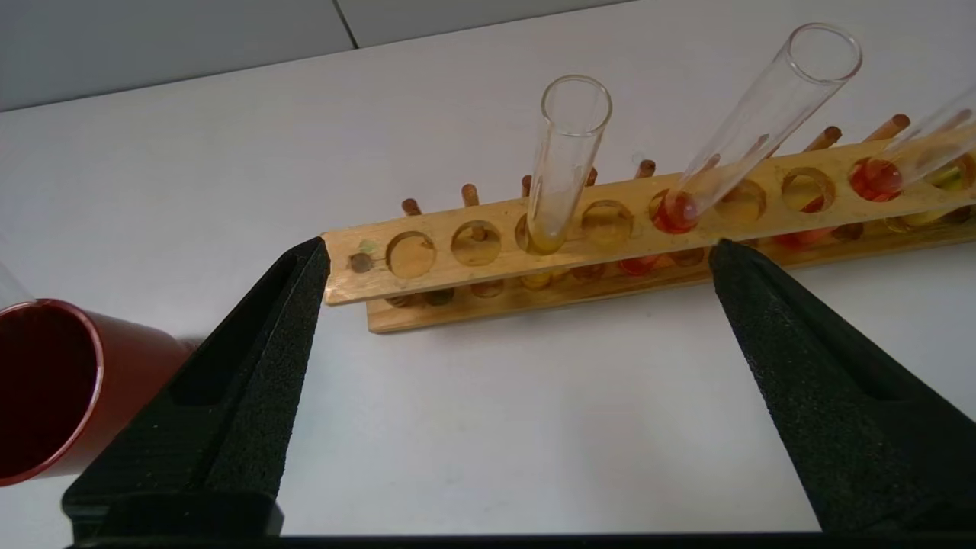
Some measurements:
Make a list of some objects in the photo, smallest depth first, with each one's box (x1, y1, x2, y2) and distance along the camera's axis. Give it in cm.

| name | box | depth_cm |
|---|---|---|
| glass test tube | [654, 23, 862, 233] | 12.6 |
| glass test tube | [527, 75, 612, 255] | 13.1 |
| glass test tube | [849, 83, 976, 201] | 19.7 |
| wooden test tube rack | [323, 140, 976, 333] | 22.7 |
| red cup | [0, 299, 191, 486] | 27.8 |

